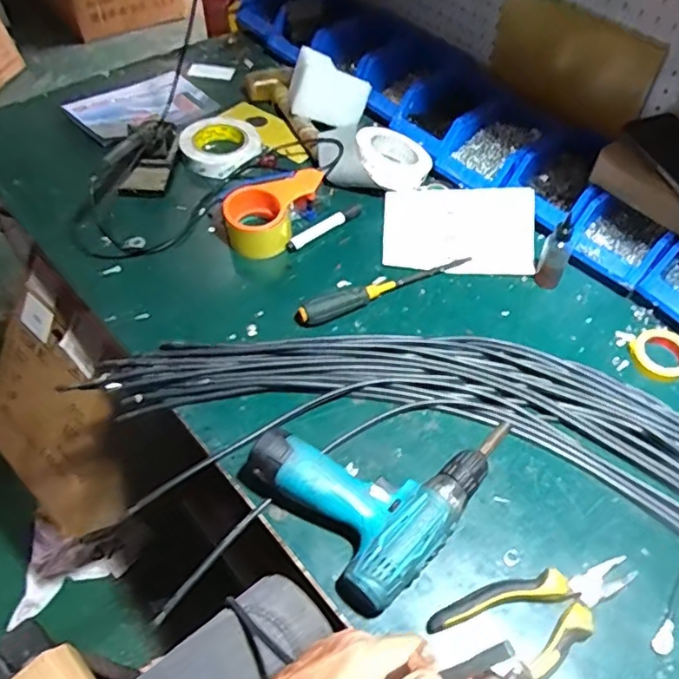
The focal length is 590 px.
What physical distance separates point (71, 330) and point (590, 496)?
72.9 cm

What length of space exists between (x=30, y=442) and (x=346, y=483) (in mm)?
621

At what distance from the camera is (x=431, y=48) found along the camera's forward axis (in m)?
1.06

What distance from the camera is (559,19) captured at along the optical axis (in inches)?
44.34

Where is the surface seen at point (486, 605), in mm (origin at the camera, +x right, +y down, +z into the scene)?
(137, 247, 525)

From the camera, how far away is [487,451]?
61.0 cm

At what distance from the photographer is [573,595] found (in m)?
0.53

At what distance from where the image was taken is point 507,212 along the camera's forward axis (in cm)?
83.0

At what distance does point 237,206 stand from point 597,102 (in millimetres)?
681

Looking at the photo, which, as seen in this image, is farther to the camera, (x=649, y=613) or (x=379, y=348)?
(x=379, y=348)

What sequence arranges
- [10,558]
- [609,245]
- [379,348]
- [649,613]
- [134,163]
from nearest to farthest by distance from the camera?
[649,613], [379,348], [609,245], [134,163], [10,558]

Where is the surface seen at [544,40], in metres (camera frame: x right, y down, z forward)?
(0.383, -0.553, 1.084)

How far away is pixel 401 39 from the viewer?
1.05 metres

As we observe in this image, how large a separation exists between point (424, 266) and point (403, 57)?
0.47 metres

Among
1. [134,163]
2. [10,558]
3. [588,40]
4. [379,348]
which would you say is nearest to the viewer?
[379,348]

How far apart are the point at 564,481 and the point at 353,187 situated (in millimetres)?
511

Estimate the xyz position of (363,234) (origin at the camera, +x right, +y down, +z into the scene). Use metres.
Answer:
(0.037, -0.151, 0.853)

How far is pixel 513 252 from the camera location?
80.8 cm

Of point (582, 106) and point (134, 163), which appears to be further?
point (582, 106)

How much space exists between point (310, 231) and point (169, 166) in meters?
0.26

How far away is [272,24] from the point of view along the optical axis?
1.16 metres

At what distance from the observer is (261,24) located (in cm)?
116.1

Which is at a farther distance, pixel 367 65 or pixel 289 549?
pixel 367 65
